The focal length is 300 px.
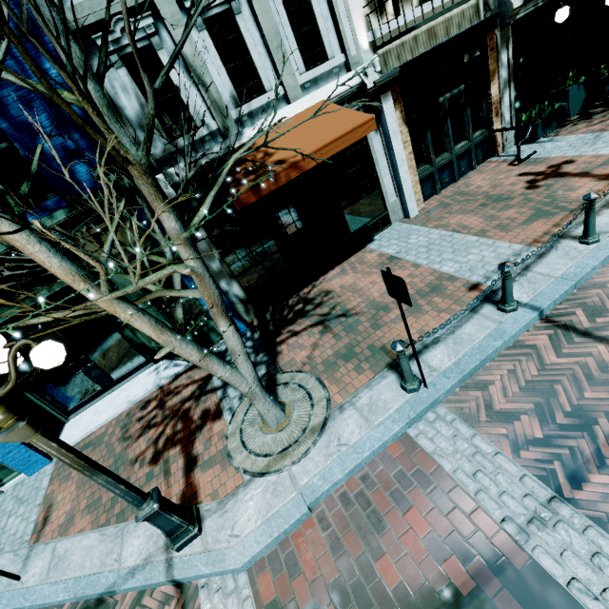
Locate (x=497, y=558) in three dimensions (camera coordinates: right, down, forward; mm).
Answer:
(1767, 2326, 2793)

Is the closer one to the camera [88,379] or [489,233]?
[489,233]

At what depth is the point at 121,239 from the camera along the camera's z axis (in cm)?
584

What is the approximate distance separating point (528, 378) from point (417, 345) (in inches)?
58.2

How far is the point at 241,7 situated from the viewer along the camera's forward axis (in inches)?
222

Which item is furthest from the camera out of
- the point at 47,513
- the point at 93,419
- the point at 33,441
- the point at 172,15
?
the point at 93,419

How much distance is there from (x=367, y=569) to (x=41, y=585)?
475cm

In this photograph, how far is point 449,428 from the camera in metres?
3.84

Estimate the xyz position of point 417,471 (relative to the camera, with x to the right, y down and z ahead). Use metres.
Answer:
(1.34, 1.98, 3.62)

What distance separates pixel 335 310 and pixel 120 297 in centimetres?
427

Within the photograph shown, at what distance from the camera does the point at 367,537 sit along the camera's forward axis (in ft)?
10.9

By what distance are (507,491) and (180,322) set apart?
406cm

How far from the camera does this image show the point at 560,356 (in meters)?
3.98

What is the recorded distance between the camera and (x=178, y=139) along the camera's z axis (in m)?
5.87

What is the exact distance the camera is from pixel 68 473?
6.09m

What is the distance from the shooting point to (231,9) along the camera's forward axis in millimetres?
5582

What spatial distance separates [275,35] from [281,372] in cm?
645

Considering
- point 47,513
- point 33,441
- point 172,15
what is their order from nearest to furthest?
point 33,441
point 172,15
point 47,513

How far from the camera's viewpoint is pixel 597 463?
302 centimetres

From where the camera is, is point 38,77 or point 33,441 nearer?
point 38,77

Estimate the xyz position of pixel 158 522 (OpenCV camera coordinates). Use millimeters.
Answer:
(-1775, 2654, 3701)

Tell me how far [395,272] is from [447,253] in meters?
1.13

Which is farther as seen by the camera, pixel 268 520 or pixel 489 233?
pixel 489 233
